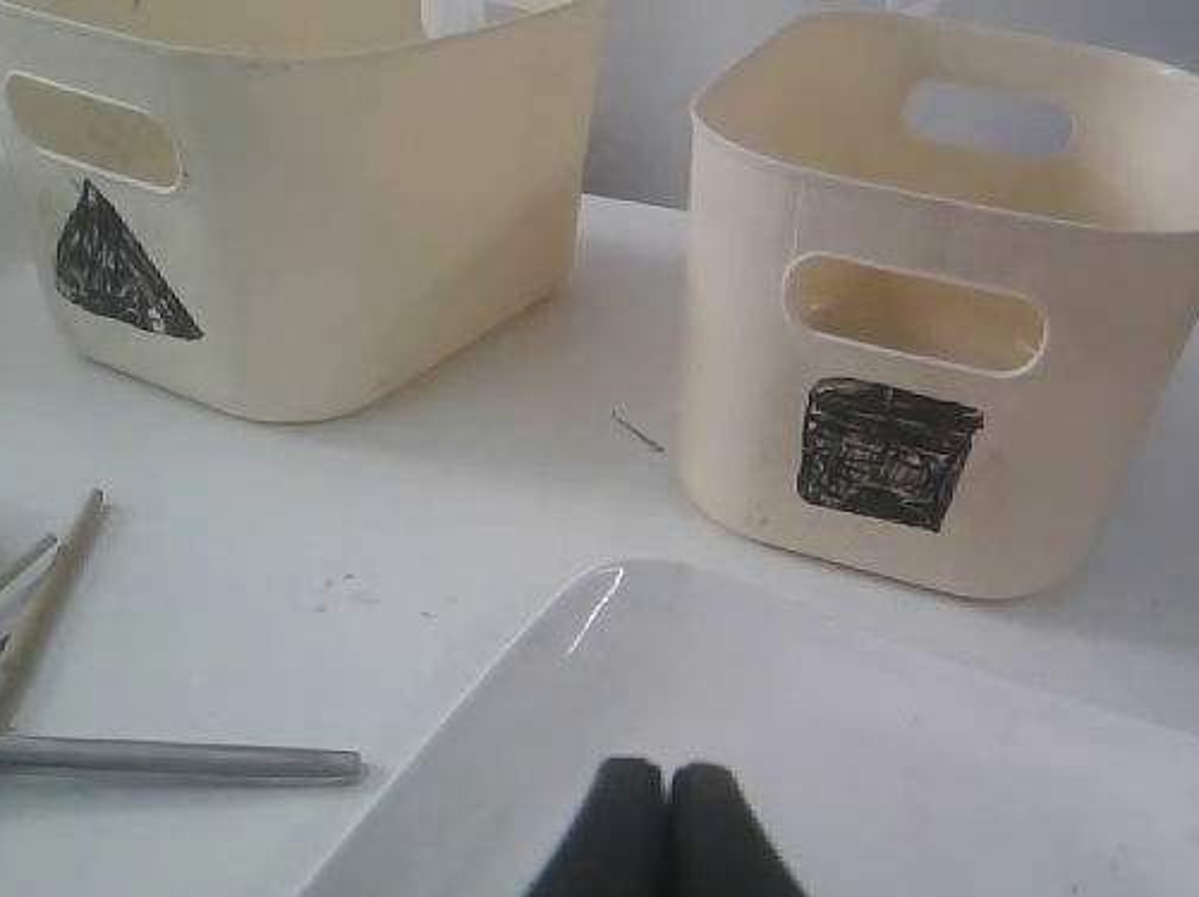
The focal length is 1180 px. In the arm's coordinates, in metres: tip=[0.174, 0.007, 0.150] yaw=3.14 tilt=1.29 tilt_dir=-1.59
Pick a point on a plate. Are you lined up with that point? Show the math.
Plate: pixel (980, 838)
Where the gripper would land, going straight down: below the image
Gap right in the image ≈ 0.102 m
Gap up in the image ≈ 0.136 m
Image right, in the arm's axes = (cos(yaw), sin(yaw)) = (cos(3.14), sin(3.14)) = (-1.000, 0.002)
Image up, in the arm's axes = (-sin(yaw), cos(yaw)) = (-0.002, -1.000)
Move = gap right * image right + gap up * image up = 0.102 * (-1.000, 0.002) + 0.136 * (-0.002, -1.000) = (-0.102, -0.136) m
Goal = tip + move = (0.174, 0.007) + (-0.102, -0.136) = (0.072, -0.129) m
Length of the move = sqrt((-0.102)^2 + (-0.136)^2) = 0.170 m
Lined up (within 0.02 m)? 0.170 >= 0.02, so no
